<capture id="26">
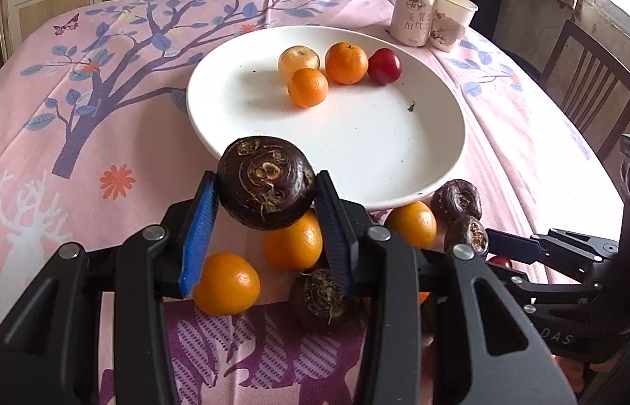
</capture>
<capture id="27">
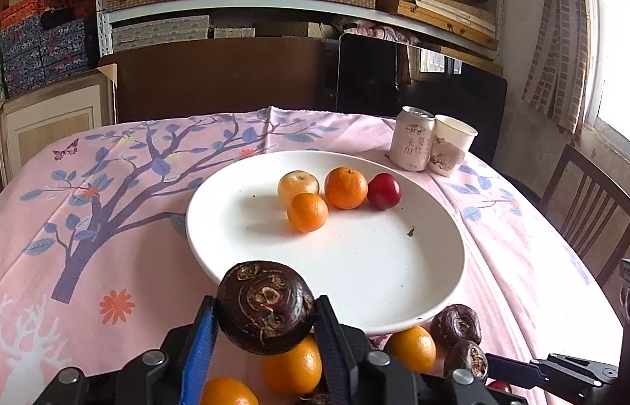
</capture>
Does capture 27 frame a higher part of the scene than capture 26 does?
yes
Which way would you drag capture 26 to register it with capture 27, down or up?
down
